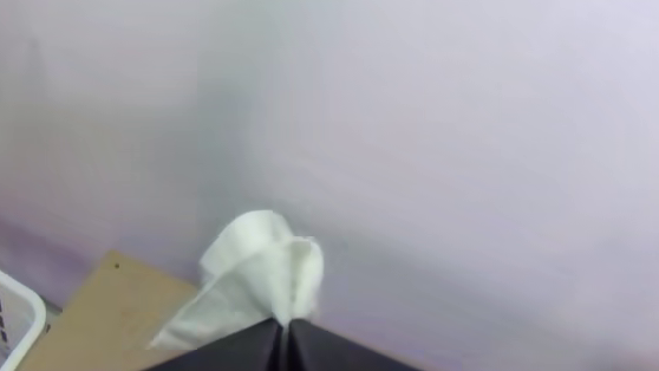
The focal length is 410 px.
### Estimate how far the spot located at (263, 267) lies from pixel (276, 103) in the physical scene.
15.7 inches.

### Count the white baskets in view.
One, partly visible

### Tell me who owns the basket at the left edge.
I can't tell who owns the basket from the photo.

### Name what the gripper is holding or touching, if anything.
A white cloth

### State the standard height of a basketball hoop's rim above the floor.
A standard basketball rim is 10 feet (about 3.05 metres) above the floor.

